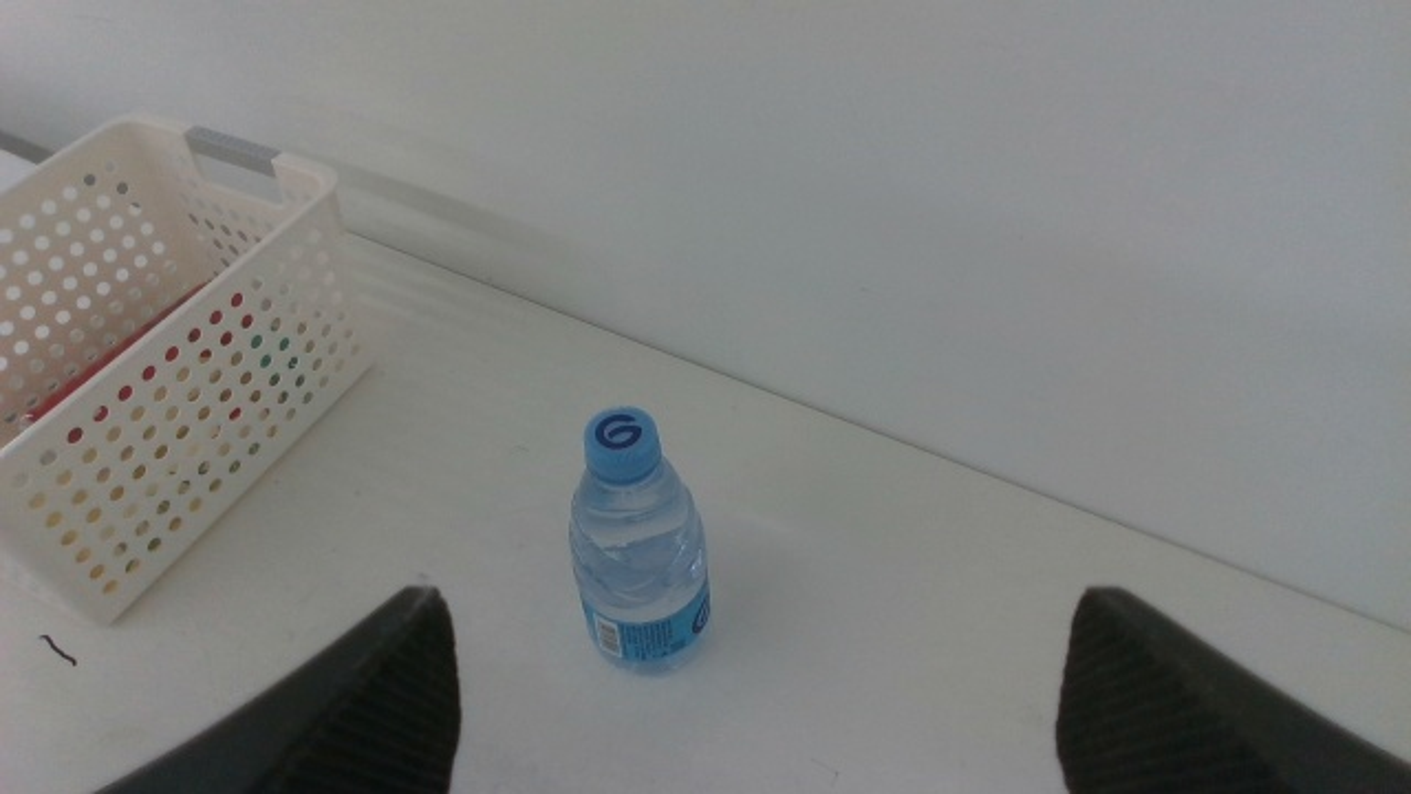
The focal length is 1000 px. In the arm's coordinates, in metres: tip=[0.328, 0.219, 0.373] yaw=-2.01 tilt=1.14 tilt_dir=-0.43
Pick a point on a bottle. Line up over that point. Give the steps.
Bottle: at (640, 541)
Spot straight below the gripper: below the picture
Gap right in the picture ≈ -0.043 m
Gap up in the picture ≈ 0.209 m
Picture right, in the arm's axes = (cos(yaw), sin(yaw)) = (cos(-2.01), sin(-2.01)) = (-0.425, -0.905)
Picture up, in the arm's axes = (-sin(yaw), cos(yaw)) = (0.905, -0.425)
Move = gap right · picture right + gap up · picture up = -0.043 · (-0.425, -0.905) + 0.209 · (0.905, -0.425) = (0.207, -0.050) m
Goal = tip + move = (0.328, 0.219) + (0.207, -0.050) = (0.535, 0.169) m
Length of the move = √(0.207² + (-0.050)²) = 0.213 m
Lined up already (within 0.02 m)? 0.213 ≥ 0.02, so no
